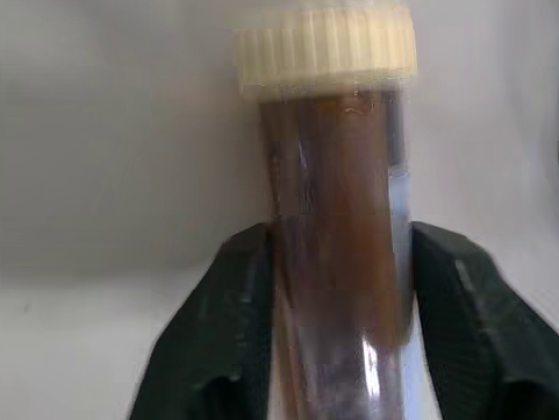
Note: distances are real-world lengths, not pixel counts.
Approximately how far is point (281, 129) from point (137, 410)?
2.02 inches

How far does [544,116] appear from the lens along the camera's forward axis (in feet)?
0.39

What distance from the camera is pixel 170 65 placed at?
0.10m

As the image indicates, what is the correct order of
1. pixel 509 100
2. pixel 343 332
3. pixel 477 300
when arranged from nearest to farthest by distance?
pixel 477 300, pixel 343 332, pixel 509 100

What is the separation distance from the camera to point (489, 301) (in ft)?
0.23

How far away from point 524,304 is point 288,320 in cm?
4.9

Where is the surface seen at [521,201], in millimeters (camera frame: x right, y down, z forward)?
(69, -2, 128)

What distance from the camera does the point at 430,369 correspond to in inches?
3.46

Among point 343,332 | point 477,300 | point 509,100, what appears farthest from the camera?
point 509,100

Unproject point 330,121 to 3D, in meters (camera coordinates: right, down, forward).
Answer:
(0.009, -0.016, 0.081)

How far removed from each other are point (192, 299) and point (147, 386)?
15mm

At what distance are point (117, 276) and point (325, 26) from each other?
0.07 metres

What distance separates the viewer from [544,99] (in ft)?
0.38

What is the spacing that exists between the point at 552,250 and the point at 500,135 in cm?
4.4

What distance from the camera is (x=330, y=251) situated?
0.09m

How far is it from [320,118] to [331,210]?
1.7cm

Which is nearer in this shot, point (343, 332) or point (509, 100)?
point (343, 332)

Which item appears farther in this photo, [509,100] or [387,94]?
[509,100]

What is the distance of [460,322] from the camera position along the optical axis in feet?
0.23

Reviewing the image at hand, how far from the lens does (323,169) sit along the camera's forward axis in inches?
3.29

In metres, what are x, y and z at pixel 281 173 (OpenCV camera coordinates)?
(0.000, -0.007, 0.089)

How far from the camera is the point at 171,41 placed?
94 millimetres

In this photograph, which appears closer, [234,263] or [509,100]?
[234,263]
